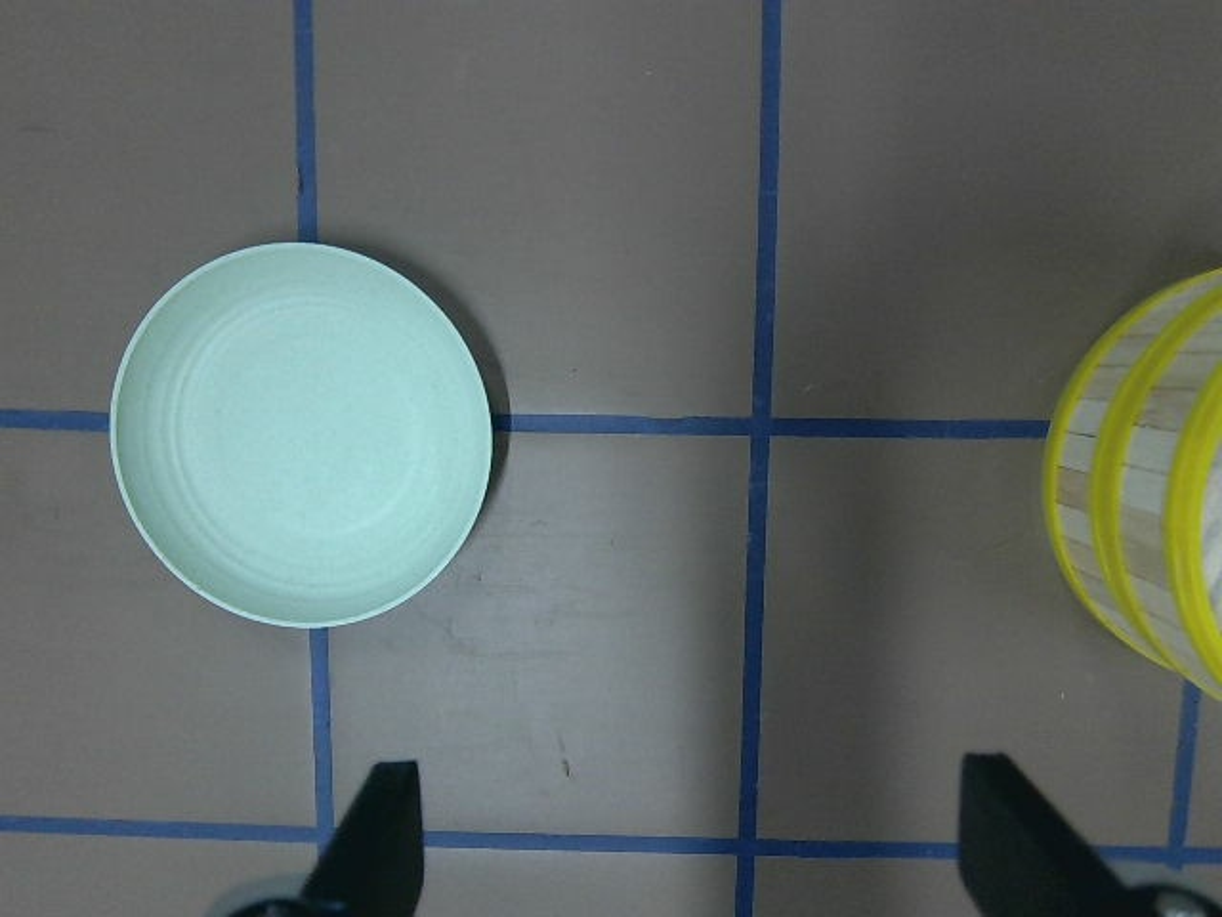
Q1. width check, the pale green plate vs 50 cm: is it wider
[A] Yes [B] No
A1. [B]

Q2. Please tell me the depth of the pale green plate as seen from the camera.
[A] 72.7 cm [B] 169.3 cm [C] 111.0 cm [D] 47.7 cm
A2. [D]

